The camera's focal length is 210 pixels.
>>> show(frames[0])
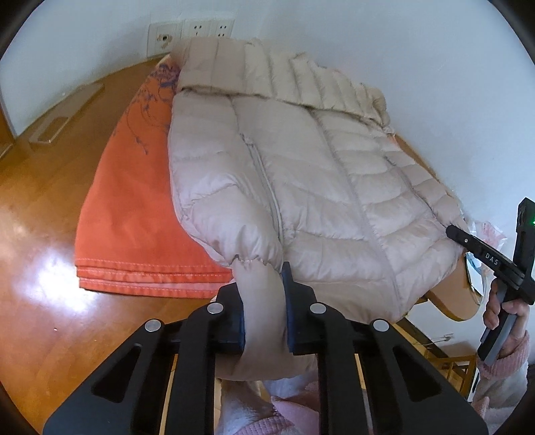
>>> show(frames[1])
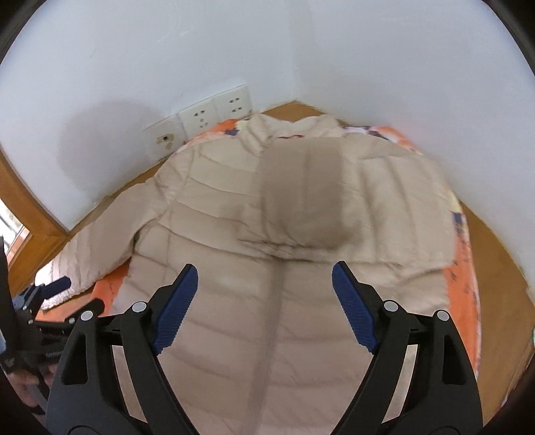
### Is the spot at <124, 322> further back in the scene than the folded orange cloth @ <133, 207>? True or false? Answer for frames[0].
false

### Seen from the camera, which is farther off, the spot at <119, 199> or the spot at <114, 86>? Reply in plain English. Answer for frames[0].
When the spot at <119, 199> and the spot at <114, 86> are compared by camera distance, the farther is the spot at <114, 86>.

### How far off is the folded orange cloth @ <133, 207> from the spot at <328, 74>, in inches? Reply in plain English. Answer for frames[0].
Measured in 3D, the distance from the spot at <328, 74> to the folded orange cloth @ <133, 207> is 16.9 inches.

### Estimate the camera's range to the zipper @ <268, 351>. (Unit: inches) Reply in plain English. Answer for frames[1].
The zipper @ <268, 351> sits 6.8 inches from the camera.

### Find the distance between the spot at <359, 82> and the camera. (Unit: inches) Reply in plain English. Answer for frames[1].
The spot at <359, 82> is at a depth of 13.3 inches.

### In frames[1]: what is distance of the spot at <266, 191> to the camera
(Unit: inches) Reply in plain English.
From where the picture was taken, the spot at <266, 191> is about 10.4 inches away.

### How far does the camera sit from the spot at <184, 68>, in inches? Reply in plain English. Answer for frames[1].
The image puts the spot at <184, 68> at a depth of 12.5 inches.

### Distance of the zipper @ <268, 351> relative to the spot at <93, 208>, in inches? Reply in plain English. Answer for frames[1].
Taking depth into account, the spot at <93, 208> and the zipper @ <268, 351> are 20.3 inches apart.

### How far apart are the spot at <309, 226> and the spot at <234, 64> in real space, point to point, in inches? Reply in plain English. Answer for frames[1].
Measured point to point, the spot at <309, 226> and the spot at <234, 64> are 15.8 inches apart.

